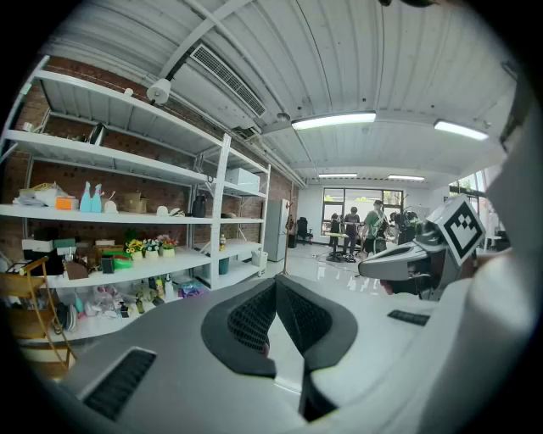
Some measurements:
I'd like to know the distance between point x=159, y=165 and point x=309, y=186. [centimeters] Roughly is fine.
560cm.

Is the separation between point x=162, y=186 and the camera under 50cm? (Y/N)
N.

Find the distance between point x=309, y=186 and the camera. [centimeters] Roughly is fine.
565cm.

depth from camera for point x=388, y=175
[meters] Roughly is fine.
3.87m.

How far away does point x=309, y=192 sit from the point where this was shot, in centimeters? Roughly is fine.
564cm.

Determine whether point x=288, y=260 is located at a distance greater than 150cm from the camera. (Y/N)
Y.

